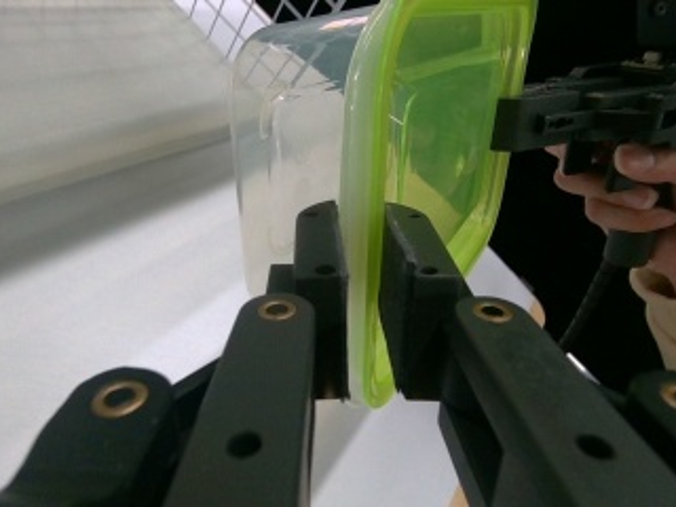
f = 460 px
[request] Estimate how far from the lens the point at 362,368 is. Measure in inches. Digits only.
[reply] 4.8
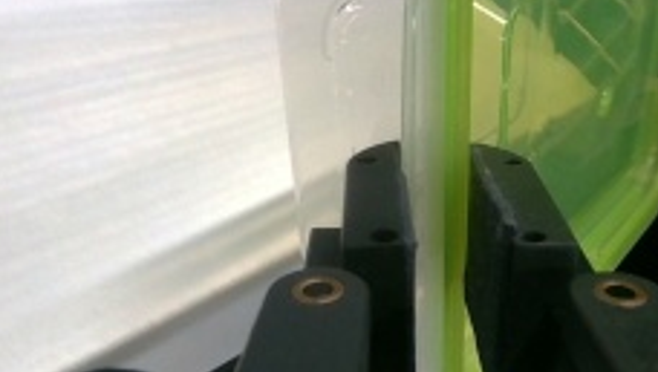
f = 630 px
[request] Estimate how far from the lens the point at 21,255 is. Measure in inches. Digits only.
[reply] 13.8
